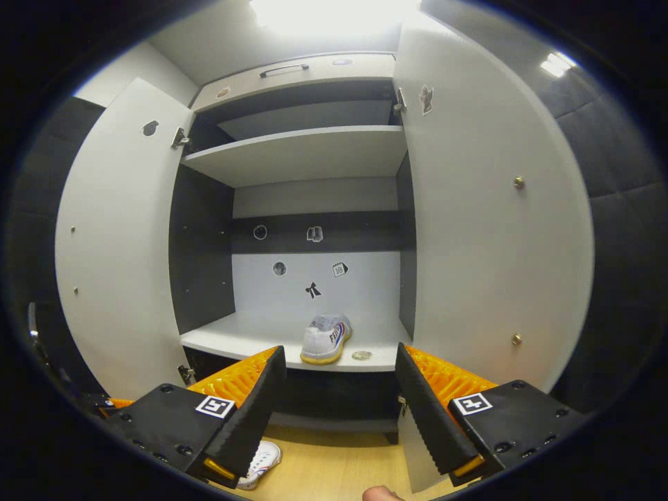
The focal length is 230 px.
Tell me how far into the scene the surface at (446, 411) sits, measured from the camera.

5.7 cm.

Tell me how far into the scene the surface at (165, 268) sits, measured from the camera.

35.3 cm.

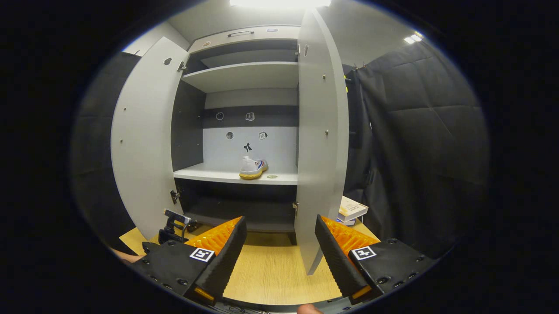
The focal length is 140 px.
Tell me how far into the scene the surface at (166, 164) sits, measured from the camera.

37.2 cm.

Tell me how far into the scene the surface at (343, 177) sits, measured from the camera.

15.6 cm.

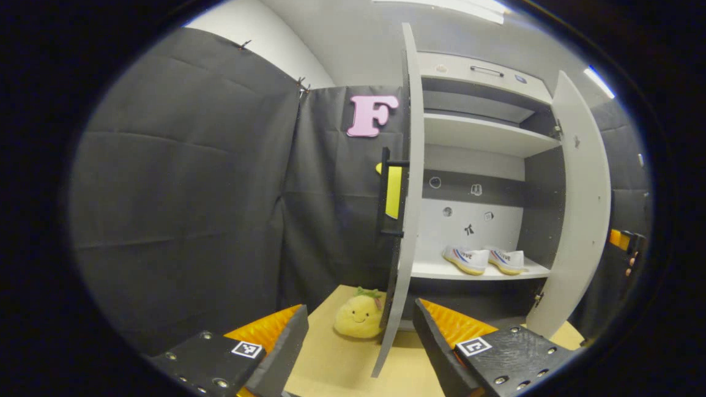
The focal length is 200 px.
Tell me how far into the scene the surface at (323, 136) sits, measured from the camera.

120.3 cm.

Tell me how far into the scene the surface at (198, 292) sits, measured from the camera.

55.5 cm.

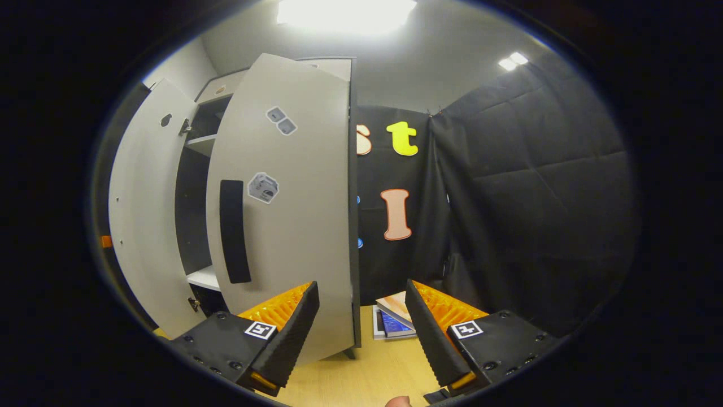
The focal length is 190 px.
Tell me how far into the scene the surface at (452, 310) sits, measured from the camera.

8.5 cm.

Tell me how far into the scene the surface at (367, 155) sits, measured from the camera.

102.1 cm.

